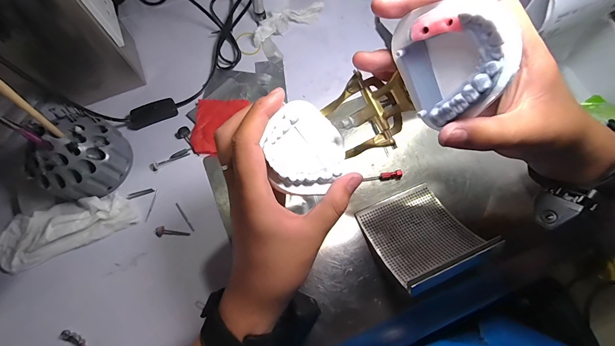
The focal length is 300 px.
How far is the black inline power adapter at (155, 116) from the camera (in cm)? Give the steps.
Edges: (126, 123), (176, 105)
Real span: about 7.5 cm
Span in pixels = sqrt((176 - 126)^2 + (123 - 105)^2) = 53 px
Depth = focal length * real span / span in pixels = 300 * 7.5 / 53 = 42.5 cm
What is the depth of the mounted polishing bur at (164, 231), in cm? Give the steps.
Edges: (155, 234), (189, 233)
Real span: about 4.0 cm
Span in pixels = sqrt((189 - 155)^2 + (234 - 233)^2) = 34 px
Depth = focal length * real span / span in pixels = 300 * 4.0 / 34 = 35.3 cm
